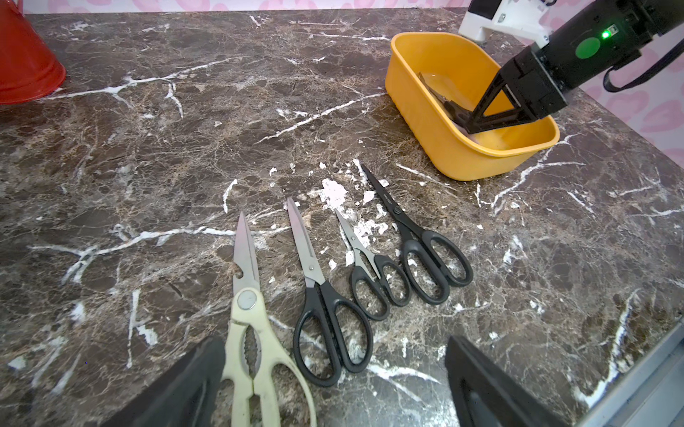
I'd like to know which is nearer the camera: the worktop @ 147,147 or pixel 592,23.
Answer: Pixel 592,23.
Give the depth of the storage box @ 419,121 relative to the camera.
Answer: About 32.7 centimetres.
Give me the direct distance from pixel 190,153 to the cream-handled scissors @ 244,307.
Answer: About 18.6 centimetres.
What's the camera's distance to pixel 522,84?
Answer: About 25.3 centimetres.
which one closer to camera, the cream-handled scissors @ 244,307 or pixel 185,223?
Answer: The cream-handled scissors @ 244,307.
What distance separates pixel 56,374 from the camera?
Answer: About 16.9 centimetres.
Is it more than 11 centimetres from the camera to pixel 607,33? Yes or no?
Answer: Yes.
